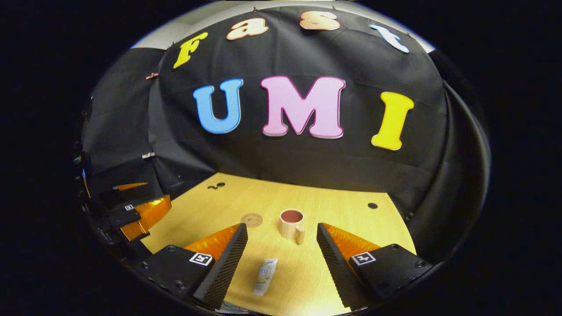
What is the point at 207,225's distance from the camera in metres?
0.452

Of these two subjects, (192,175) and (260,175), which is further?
(192,175)

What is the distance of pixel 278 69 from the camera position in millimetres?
486

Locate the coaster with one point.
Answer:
(251,219)

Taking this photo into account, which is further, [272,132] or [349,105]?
[272,132]

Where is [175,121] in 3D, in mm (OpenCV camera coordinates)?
(-761, -329, 767)

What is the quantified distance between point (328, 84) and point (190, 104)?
0.773 metres

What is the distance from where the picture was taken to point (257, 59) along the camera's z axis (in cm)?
47.8

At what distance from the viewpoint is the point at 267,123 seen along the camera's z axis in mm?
621

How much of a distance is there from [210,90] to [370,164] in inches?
35.67

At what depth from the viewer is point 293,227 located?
1.199 ft

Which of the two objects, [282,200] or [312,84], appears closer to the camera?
[312,84]

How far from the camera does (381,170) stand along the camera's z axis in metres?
0.559

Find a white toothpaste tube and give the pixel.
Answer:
[265, 276]

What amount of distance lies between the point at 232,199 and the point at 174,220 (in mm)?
335

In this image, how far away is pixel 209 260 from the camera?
61 millimetres

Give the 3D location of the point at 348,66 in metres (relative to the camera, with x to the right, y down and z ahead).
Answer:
(0.274, -0.443, 0.400)

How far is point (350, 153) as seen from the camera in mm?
579

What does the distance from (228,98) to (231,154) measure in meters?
0.366

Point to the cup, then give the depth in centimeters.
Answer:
(292, 224), 36.2 centimeters
